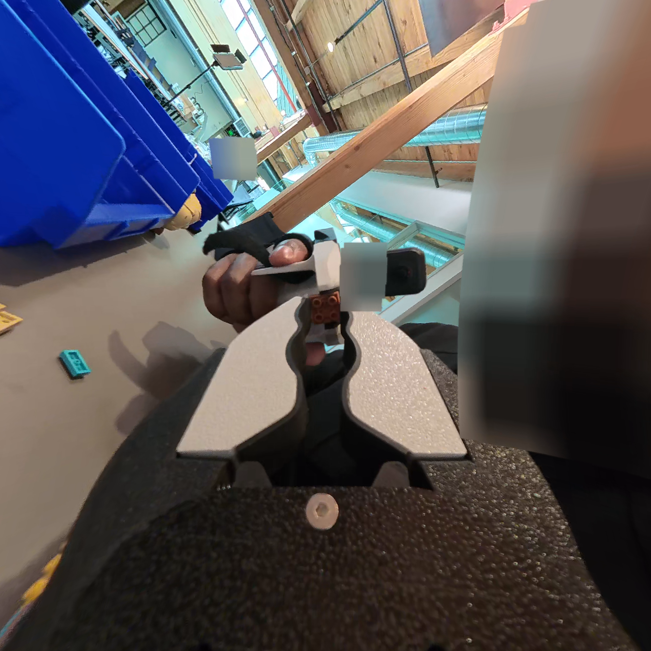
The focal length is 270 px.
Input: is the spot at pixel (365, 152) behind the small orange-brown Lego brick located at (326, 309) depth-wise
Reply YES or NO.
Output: YES
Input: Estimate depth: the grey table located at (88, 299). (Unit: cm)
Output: approximately 19.9 cm
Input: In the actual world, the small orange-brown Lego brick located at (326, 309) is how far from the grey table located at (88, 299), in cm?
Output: approximately 18.2 cm
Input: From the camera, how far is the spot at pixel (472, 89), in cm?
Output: approximately 162.7 cm
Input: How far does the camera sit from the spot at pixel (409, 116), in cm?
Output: approximately 157.8 cm
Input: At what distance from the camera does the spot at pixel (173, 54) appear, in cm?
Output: approximately 482.6 cm
